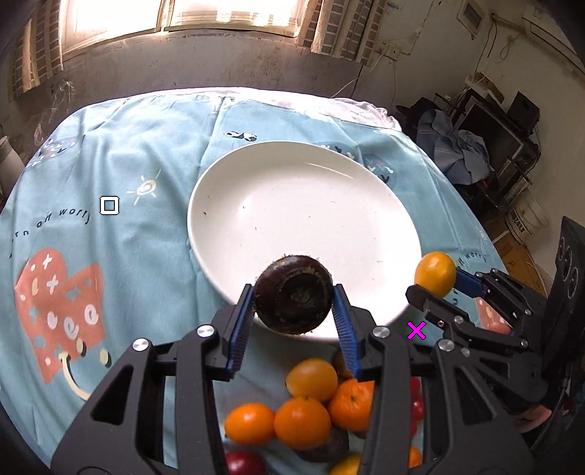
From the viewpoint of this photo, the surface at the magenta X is 19.4 cm away.
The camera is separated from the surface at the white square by 18.3 cm.
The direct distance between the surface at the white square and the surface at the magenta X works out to 35.3 cm.
